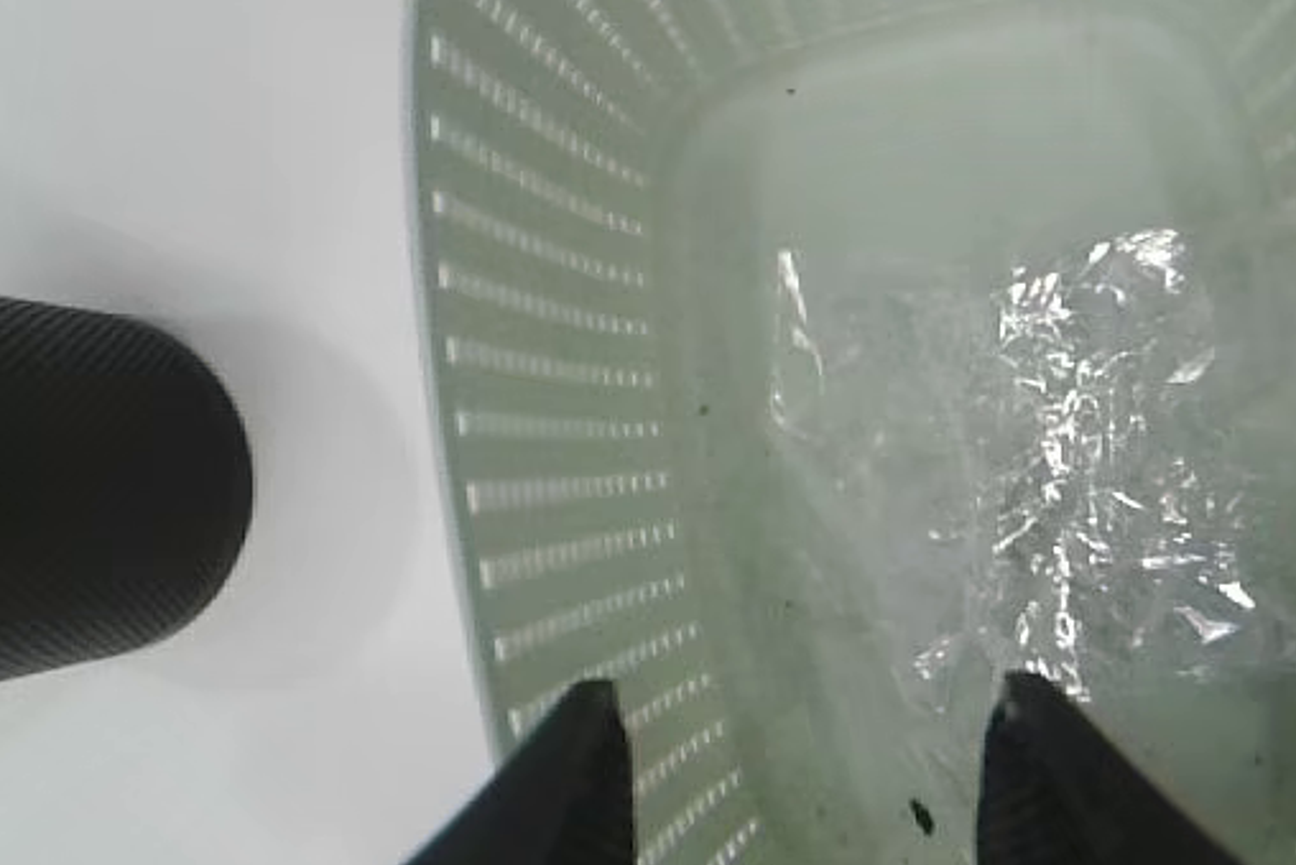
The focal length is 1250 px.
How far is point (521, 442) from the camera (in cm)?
20.6
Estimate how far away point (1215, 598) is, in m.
0.25
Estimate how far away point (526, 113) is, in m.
0.21
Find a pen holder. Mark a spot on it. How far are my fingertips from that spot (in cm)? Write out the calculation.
Where the fingertips would meet: pixel (799, 712), depth ≈ 12.1 cm
Pen holder: pixel (93, 486), depth ≈ 23.1 cm
Ahead = object depth - fingertip depth = 23.1 - 12.1 = 11.0 cm
Right of the fingertips ≈ -13.0 cm
Down from the fingertips ≈ -1.9 cm
Total distance = √(ahead² + right² + down²) = √(11.0² + (-13.0)² + (-1.9)²) = 17.1 cm
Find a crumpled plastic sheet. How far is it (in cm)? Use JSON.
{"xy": [1113, 486], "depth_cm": 25.0}
